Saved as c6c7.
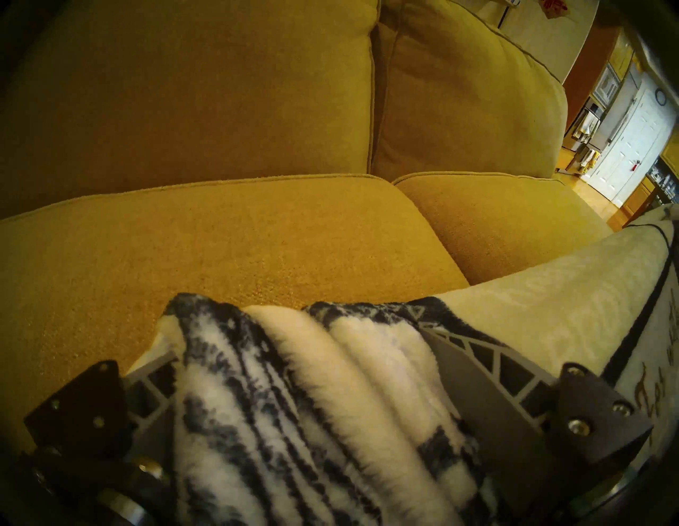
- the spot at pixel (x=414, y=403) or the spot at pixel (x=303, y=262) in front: the spot at pixel (x=414, y=403)
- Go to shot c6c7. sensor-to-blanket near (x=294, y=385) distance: 2.9 inches
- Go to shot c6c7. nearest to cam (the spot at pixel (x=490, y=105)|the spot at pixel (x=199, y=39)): the spot at pixel (x=199, y=39)
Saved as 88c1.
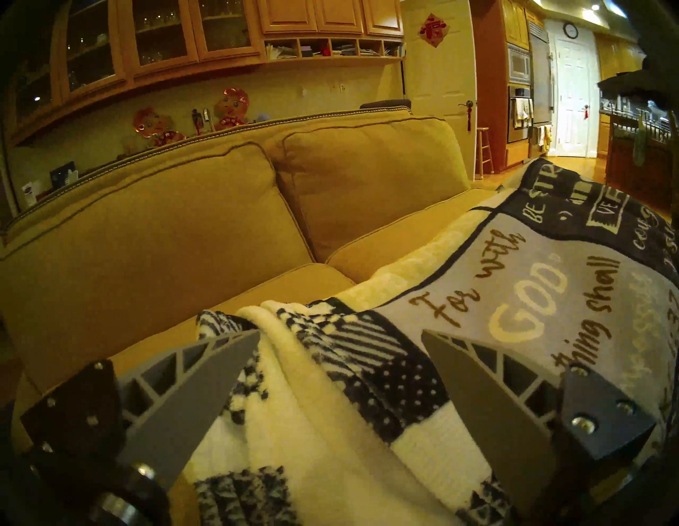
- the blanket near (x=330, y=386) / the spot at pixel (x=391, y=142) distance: 25.7 inches
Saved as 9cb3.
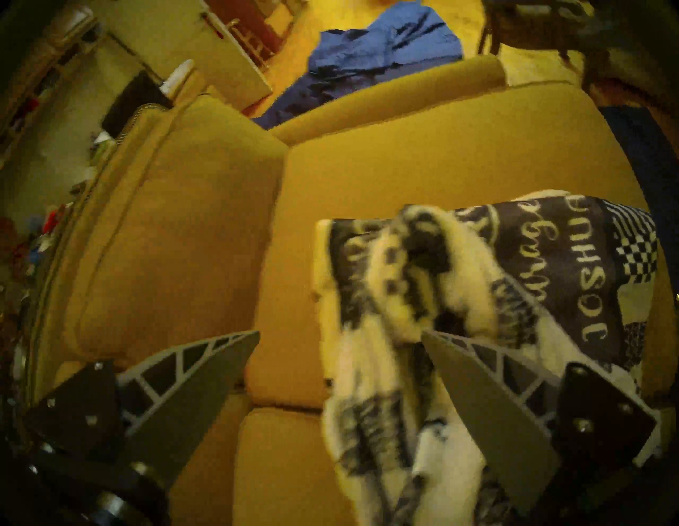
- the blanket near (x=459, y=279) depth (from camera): 6.7 inches
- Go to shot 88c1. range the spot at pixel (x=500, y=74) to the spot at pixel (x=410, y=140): 122.5 inches
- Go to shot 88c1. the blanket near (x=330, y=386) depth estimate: 6.4 inches
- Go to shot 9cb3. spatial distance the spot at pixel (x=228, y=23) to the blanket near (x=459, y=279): 133.8 inches
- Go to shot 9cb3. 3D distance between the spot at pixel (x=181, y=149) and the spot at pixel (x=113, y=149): 11.7 inches
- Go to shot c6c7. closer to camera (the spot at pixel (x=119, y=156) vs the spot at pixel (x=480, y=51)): the spot at pixel (x=119, y=156)
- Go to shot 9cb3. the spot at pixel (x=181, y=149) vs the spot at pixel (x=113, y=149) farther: the spot at pixel (x=113, y=149)
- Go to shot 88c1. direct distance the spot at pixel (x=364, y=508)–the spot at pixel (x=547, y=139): 200.4 inches
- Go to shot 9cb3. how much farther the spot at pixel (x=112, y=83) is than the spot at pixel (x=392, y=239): 52.1 inches
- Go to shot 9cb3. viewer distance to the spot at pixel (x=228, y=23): 84.6 inches
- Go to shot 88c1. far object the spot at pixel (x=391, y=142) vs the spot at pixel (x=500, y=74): the spot at pixel (x=500, y=74)
